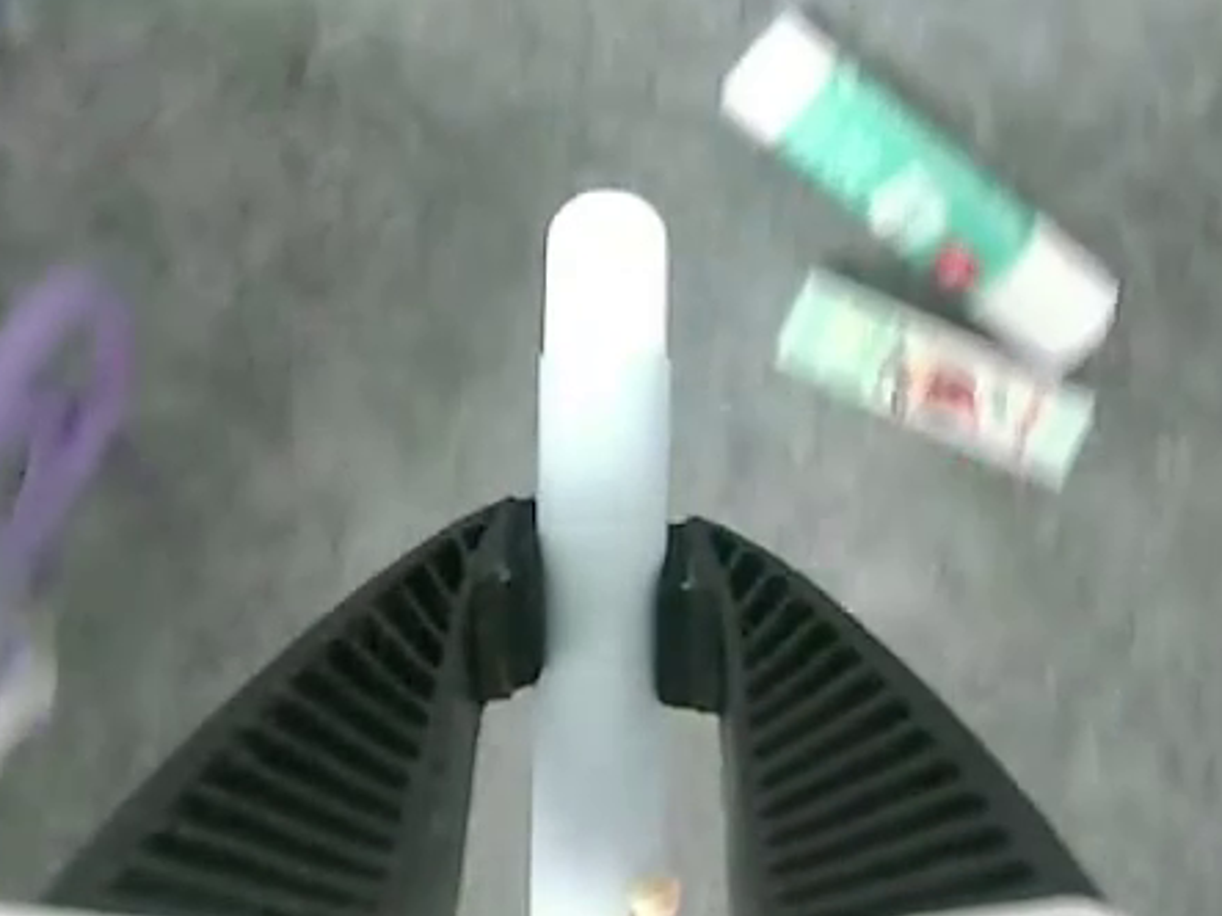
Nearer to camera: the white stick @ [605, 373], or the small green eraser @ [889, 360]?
the white stick
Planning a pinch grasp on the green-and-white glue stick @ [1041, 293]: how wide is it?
about 21 mm
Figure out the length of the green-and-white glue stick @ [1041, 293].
about 83 mm
